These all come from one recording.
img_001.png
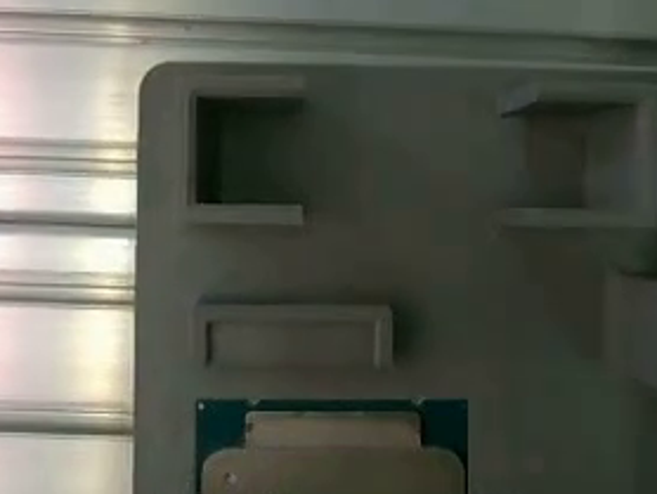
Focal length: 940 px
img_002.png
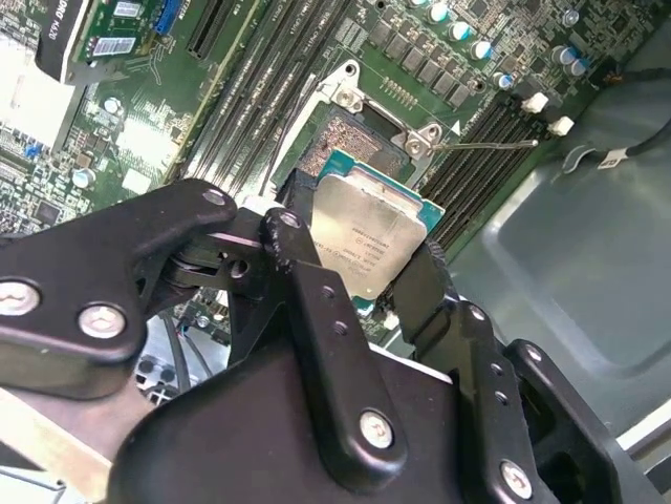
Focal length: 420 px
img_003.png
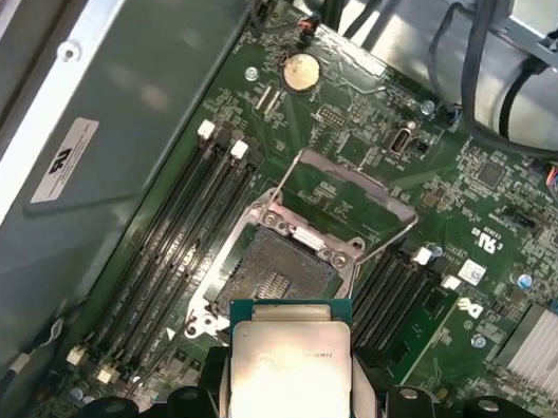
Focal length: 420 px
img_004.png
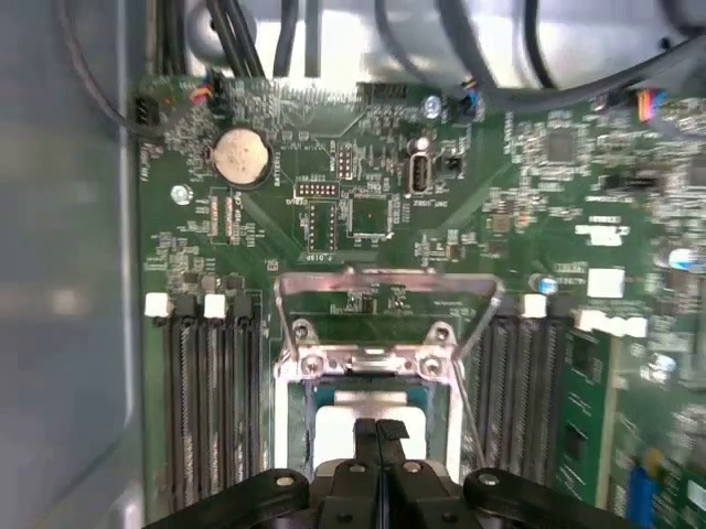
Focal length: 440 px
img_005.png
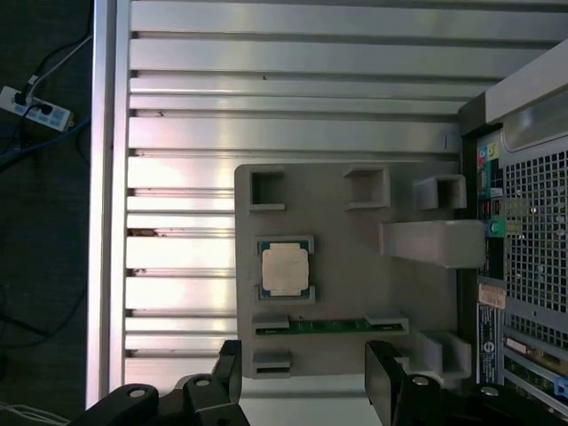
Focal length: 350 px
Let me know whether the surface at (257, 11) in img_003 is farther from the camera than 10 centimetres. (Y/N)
Y.
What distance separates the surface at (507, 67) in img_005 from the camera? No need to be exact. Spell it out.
Thirty-six centimetres.
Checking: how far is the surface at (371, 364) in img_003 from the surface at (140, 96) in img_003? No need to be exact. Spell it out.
Twelve centimetres.
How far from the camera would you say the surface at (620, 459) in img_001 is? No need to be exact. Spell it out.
Twenty-nine centimetres.
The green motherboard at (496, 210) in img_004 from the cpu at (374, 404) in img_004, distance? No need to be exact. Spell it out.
Nine centimetres.
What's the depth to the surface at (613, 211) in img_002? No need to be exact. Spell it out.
Eighteen centimetres.
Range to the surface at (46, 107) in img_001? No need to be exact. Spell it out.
Twenty-eight centimetres.
